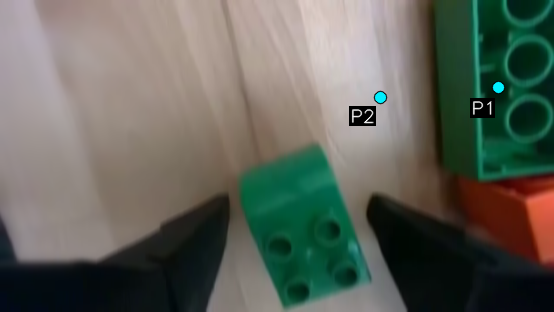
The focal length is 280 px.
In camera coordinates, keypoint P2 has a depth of 9.1 cm.
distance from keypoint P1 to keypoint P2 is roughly 3.4 cm
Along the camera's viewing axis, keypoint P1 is 8.3 cm out.
